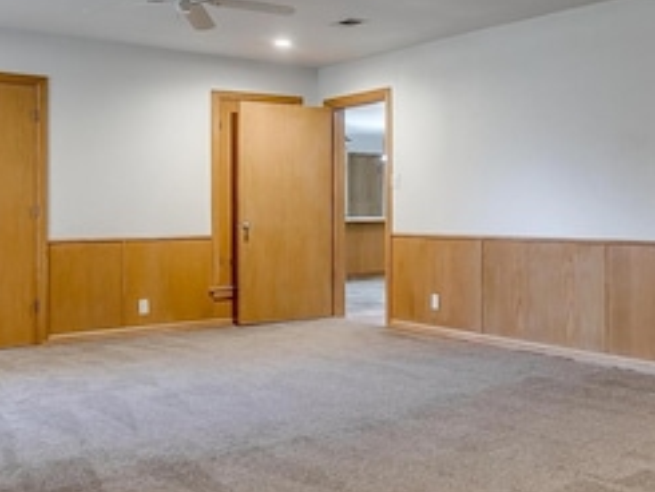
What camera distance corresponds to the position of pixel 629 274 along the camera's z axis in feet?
17.1

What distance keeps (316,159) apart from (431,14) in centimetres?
255

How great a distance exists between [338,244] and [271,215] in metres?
0.78

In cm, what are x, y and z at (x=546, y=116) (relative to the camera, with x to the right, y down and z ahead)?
(165, -98, 584)

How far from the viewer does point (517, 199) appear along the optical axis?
6.17 meters

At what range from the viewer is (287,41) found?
700 centimetres

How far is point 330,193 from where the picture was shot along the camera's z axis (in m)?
8.20

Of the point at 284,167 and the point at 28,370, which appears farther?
the point at 284,167

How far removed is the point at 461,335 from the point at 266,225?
227 centimetres

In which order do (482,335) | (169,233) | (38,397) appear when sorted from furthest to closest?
(169,233) > (482,335) > (38,397)

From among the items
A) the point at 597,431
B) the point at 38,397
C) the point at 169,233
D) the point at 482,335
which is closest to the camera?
the point at 597,431

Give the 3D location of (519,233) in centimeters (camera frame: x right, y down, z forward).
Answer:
(151, -9, 616)

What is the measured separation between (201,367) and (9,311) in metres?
2.01

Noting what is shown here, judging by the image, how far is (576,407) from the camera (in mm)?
4206

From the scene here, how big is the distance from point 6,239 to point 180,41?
82.3 inches

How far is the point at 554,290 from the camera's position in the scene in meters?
5.83

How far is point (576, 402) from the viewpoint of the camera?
4322 mm

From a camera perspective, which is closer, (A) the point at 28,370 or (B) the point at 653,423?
(B) the point at 653,423

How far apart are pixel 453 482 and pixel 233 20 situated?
420 cm

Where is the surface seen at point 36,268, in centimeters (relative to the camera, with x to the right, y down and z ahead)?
(-225, 16, 707)

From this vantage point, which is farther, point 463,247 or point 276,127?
point 276,127

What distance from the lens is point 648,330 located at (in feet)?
16.7

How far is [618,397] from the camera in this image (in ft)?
14.3
